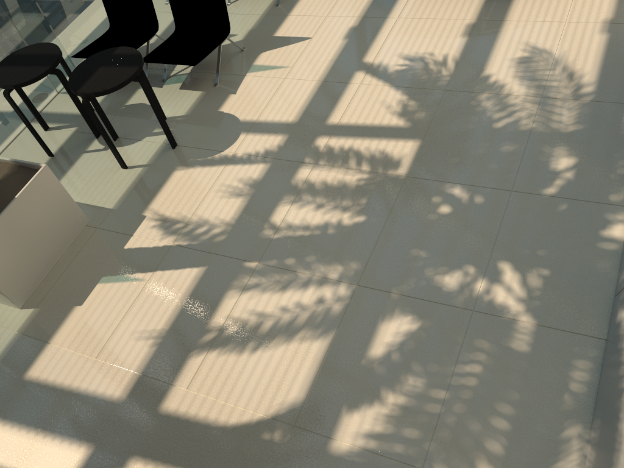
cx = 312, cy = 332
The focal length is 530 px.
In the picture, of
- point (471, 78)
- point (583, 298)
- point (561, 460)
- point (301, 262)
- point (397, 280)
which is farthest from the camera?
point (471, 78)

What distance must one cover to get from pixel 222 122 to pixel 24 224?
2094mm

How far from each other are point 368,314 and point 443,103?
2.31 meters

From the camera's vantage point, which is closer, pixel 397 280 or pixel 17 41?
pixel 397 280

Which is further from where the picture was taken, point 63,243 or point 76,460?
point 63,243

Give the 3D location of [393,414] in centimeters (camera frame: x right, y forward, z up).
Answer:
(50, 323, -49)

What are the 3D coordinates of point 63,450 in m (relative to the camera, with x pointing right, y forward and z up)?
(-1.66, 3.55, -0.78)

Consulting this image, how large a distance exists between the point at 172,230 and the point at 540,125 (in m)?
3.15

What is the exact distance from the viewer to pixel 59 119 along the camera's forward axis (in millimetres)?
5796

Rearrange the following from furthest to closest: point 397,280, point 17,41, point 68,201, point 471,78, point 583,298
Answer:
point 17,41, point 471,78, point 68,201, point 397,280, point 583,298

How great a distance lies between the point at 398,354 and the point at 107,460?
200 centimetres

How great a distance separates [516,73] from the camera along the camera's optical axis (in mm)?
4723

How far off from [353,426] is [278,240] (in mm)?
1697

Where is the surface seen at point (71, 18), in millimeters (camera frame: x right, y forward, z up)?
(-2725, 6021, 3562)

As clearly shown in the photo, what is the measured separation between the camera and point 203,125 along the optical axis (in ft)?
17.1

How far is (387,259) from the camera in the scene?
153 inches

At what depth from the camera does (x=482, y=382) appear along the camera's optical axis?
3233mm

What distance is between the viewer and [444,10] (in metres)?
5.48

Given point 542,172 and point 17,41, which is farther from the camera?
point 17,41

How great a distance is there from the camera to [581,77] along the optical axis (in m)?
4.53

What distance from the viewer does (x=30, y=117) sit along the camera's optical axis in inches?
231

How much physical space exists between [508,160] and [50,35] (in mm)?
4653

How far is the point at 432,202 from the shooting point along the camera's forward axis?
4096 millimetres
